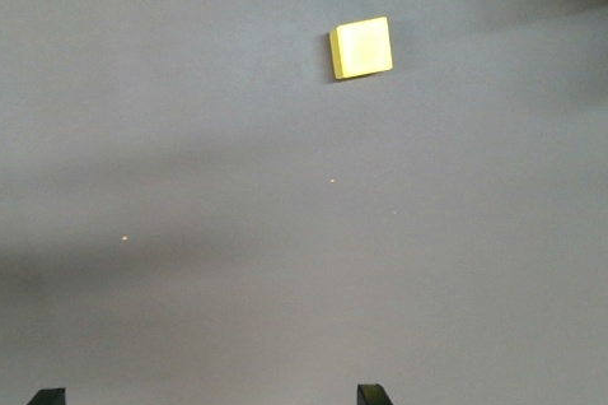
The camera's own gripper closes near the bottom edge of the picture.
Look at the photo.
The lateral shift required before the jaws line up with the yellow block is 128 millimeters to the right.
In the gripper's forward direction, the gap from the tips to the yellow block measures 336 millimeters.
